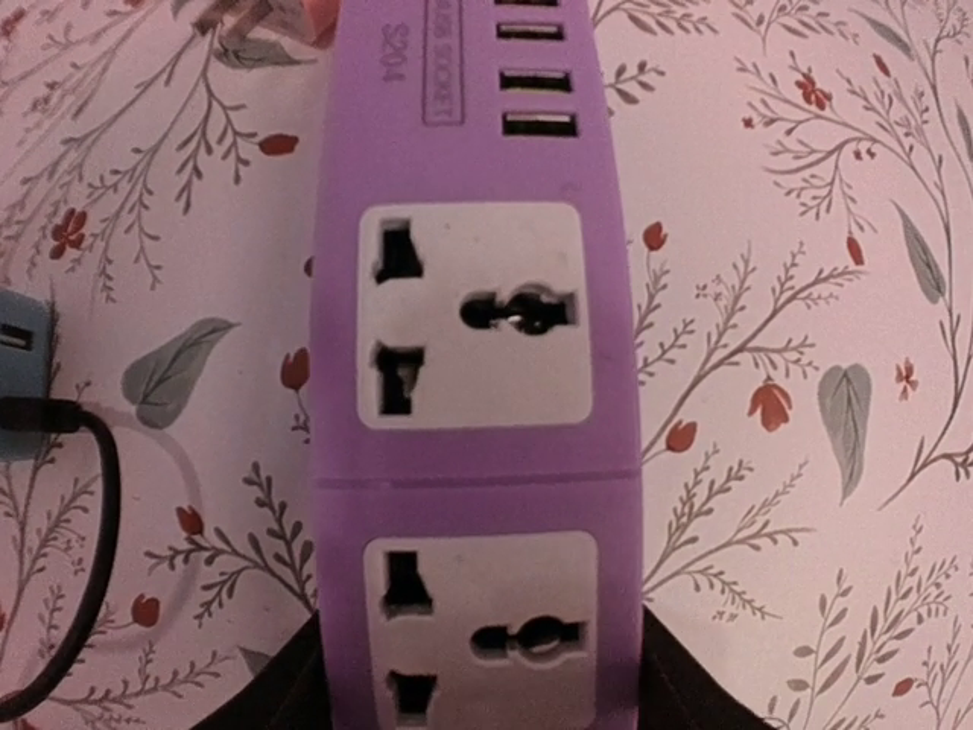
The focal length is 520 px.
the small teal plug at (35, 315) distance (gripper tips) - 127mm
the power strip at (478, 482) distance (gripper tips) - 42mm
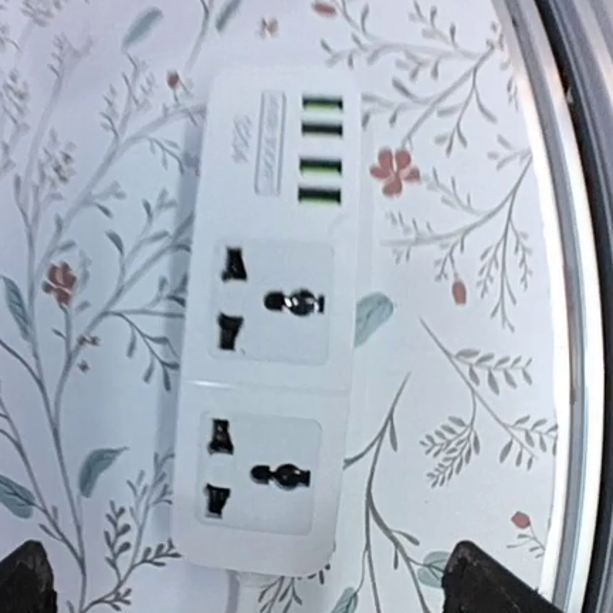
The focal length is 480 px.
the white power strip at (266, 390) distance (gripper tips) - 55mm
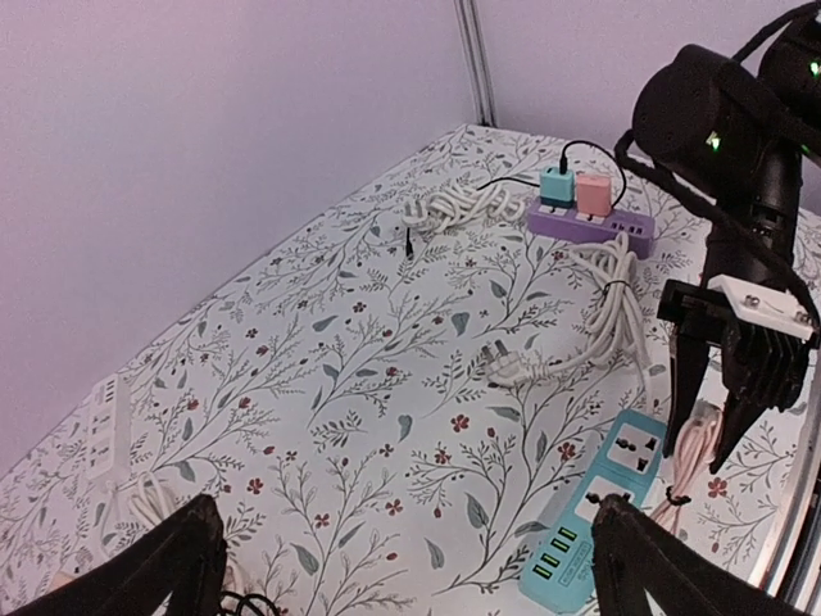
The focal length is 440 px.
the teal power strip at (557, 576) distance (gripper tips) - 210mm
